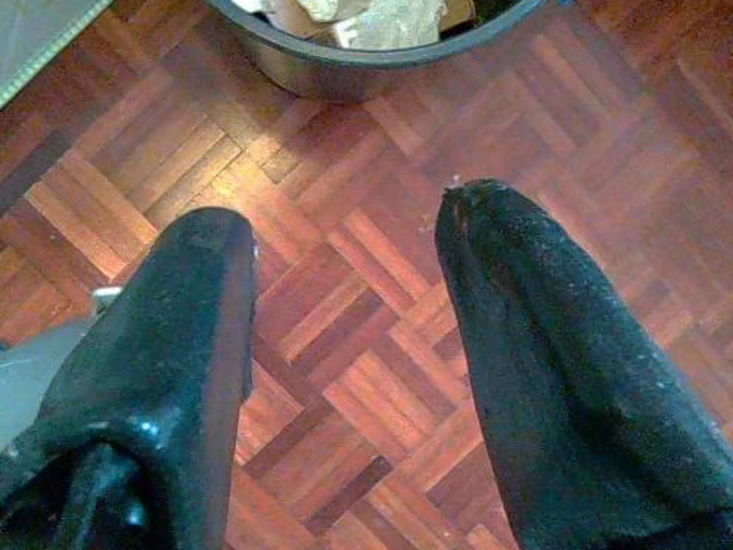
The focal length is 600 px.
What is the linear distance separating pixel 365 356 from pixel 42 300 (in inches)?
14.18

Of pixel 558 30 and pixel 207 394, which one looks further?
pixel 558 30

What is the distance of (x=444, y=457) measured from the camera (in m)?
0.677

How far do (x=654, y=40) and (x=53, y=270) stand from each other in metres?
0.715

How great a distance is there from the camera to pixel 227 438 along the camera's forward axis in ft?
0.243

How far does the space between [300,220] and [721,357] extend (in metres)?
0.527

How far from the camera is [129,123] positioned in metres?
0.620

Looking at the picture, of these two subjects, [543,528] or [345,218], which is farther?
[345,218]

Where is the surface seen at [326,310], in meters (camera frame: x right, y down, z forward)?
(-0.046, 0.040, 0.658)

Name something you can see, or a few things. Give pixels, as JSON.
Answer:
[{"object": "bin", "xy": [359, 61]}]

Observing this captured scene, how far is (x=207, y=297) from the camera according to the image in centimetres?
6.7

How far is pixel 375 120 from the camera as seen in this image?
643 mm

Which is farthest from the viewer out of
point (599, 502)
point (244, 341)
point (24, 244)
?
point (24, 244)

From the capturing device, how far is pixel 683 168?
69.3 centimetres

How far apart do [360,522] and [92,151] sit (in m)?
0.514

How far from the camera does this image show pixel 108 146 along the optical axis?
24.46 inches

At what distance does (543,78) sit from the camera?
2.181ft

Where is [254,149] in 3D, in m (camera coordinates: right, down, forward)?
(-0.123, -0.135, 0.632)
